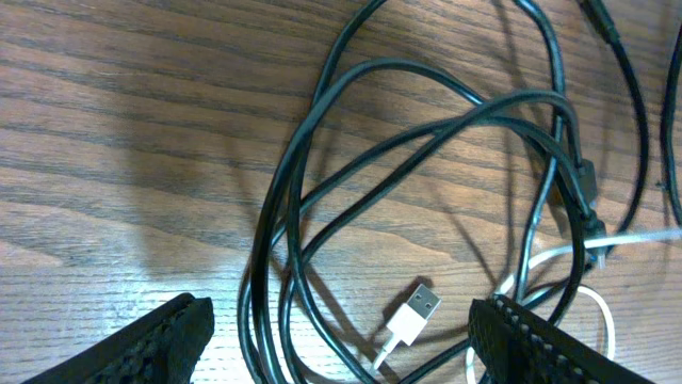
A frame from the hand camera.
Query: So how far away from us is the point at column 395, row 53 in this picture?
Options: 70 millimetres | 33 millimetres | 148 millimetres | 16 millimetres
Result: 148 millimetres
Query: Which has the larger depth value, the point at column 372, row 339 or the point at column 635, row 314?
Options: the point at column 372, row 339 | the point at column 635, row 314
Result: the point at column 635, row 314
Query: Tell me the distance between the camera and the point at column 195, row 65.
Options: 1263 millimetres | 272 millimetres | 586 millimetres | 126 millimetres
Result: 126 millimetres
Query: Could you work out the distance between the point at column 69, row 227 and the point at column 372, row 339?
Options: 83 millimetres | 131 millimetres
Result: 131 millimetres
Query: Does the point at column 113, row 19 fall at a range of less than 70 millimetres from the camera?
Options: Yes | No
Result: No
